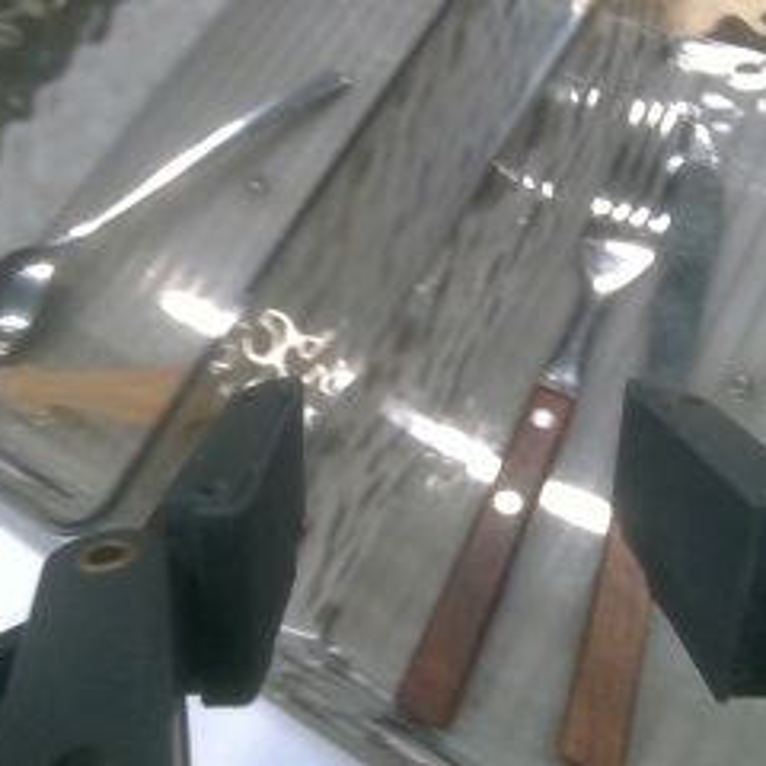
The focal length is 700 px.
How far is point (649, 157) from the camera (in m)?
0.243
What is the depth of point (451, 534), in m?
0.206
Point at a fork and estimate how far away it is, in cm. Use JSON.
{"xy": [627, 225], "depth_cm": 23.5}
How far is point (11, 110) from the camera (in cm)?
24.7
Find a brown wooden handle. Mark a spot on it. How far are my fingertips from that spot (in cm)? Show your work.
Where the fingertips would meet: at (453, 424), depth ≈ 11.2 cm
Brown wooden handle: at (438, 671), depth ≈ 19.0 cm
Ahead = object depth - fingertip depth = 19.0 - 11.2 = 7.8 cm
Right of the fingertips ≈ 0.2 cm
Down from the fingertips ≈ 7.3 cm
Distance = sqrt(ahead^2 + right^2 + down^2) = sqrt(7.8^2 + 0.2^2 + 7.3^2) = 10.7 cm
